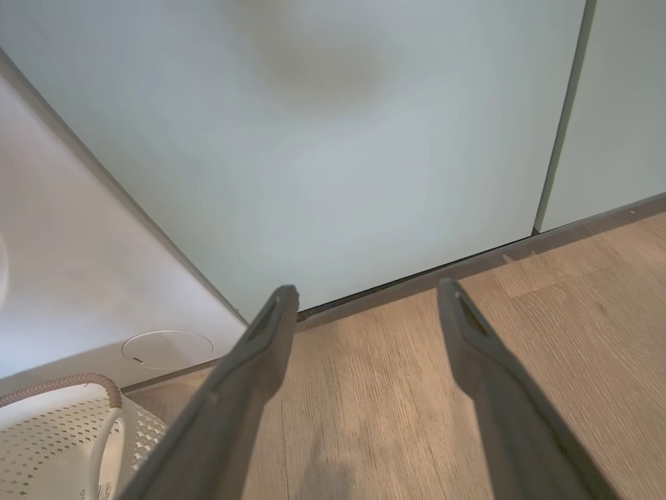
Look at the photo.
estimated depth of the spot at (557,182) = 39.1cm
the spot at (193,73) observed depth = 24.5cm
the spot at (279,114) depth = 27.6cm
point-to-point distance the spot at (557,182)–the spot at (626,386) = 27.1cm
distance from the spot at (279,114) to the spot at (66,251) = 24.4cm
